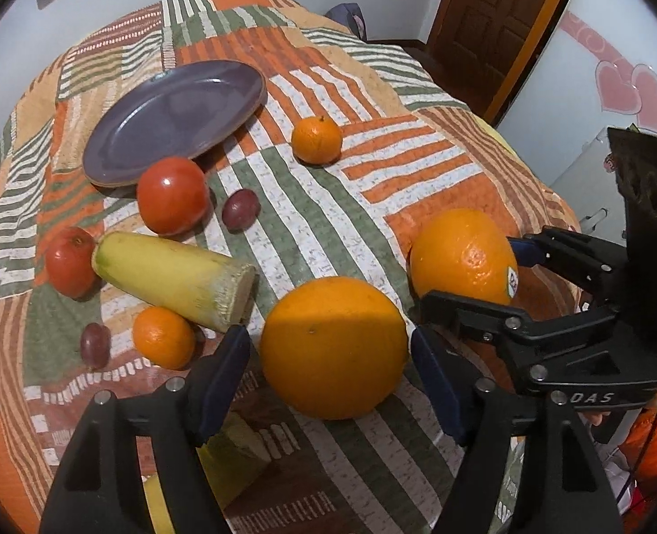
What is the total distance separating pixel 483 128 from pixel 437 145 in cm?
14.6

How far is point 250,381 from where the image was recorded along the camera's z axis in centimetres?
12.6

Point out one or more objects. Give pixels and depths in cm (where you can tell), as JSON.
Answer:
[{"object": "wooden door", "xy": [501, 27]}, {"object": "purple plate", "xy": [174, 117], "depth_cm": 21.1}, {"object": "white fridge", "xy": [599, 179]}]

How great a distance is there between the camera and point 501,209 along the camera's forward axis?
0.625ft

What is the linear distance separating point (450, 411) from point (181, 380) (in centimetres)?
8.2

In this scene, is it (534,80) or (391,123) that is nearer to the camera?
(391,123)

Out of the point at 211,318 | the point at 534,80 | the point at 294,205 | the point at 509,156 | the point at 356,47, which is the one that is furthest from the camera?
the point at 534,80

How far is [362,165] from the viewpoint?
7.54 inches

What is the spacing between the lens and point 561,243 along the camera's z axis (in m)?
0.128

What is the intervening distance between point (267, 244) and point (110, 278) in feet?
0.340

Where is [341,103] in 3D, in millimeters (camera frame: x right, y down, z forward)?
(11, -150, 222)

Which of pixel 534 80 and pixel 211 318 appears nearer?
pixel 211 318

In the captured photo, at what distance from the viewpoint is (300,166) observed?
0.619 feet

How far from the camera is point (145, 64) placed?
9.73 inches

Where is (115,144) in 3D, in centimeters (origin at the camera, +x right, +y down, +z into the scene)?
(-21.2, -11.9, 19.0)

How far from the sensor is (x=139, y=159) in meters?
0.177

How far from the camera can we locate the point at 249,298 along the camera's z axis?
0.465ft

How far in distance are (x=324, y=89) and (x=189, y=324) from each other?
0.760ft
